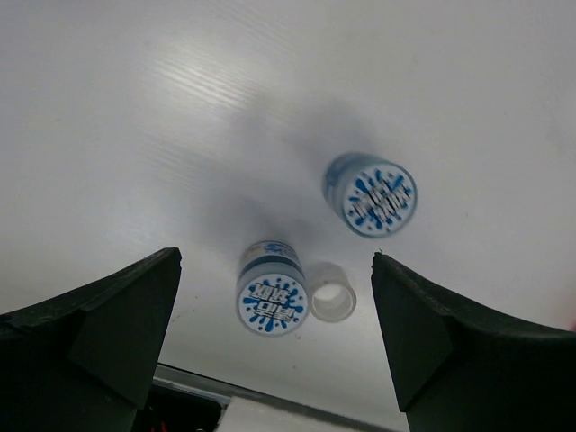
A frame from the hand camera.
Query: Estimate the camera's range to point 44,330. No need to be exact. Tell me briefly.
Result: 7 cm from the camera.
Query: Estimate the camera's range to point 247,354. No need to be exact. Tell me briefly.
Result: 39 cm from the camera.
Query: Estimate the camera's range to point 265,250. No need to be exact. Tell me briefly.
Result: 33 cm from the camera.
